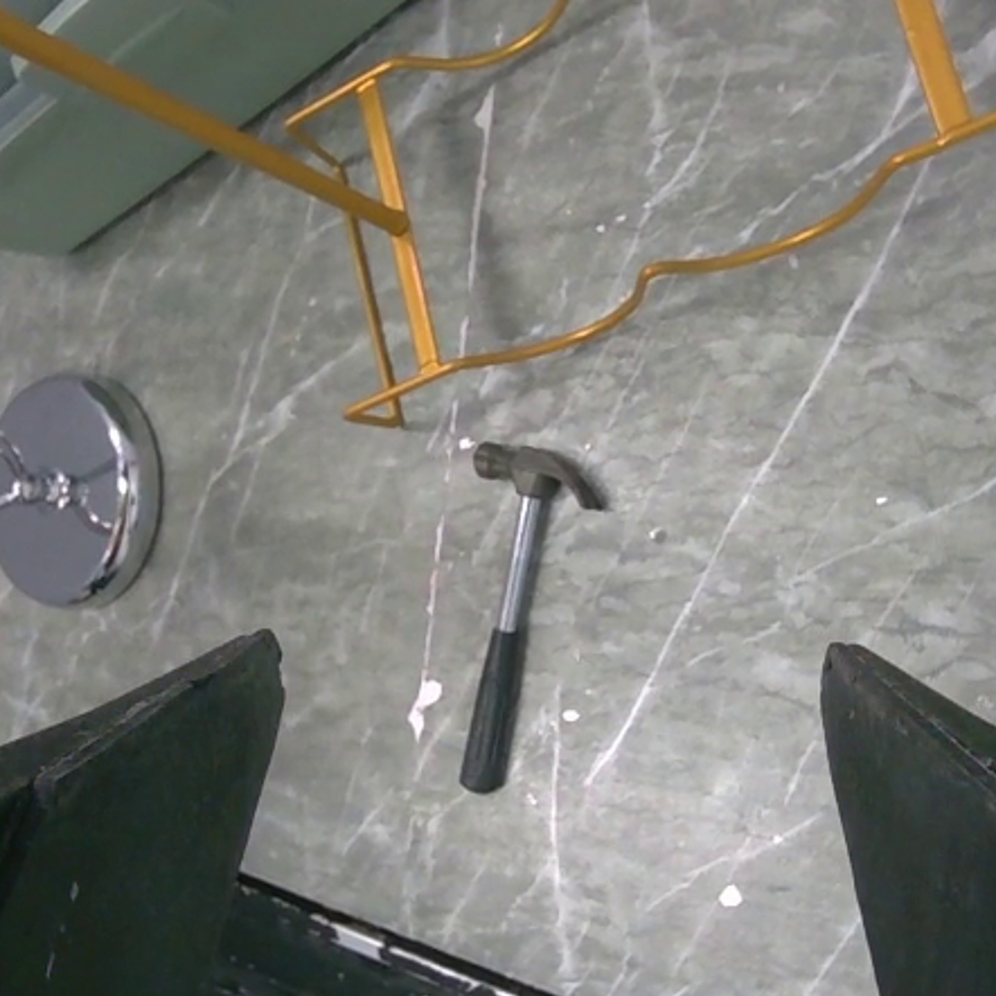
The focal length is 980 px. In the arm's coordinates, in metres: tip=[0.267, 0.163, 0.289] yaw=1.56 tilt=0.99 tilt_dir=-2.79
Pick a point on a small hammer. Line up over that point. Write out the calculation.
Small hammer: at (528, 467)
Where the gripper would land: (896, 601)
Offset right in the picture ≈ -0.160 m
Offset up in the picture ≈ 0.059 m
Picture right, in the arm's axes = (cos(yaw), sin(yaw)) = (cos(1.56), sin(1.56)) = (0.011, 1.000)
Picture up, in the arm's axes = (-sin(yaw), cos(yaw)) = (-1.000, 0.011)
Move = offset right × picture right + offset up × picture up = -0.160 × (0.011, 1.000) + 0.059 × (-1.000, 0.011) = (-0.061, -0.159) m
Goal = tip + move = (0.267, 0.163) + (-0.061, -0.159) = (0.206, 0.004) m
Distance to move = √((-0.061)² + (-0.159)²) = 0.170 m
Already lined up (within 0.02 m)? 0.170 ≥ 0.02, so no
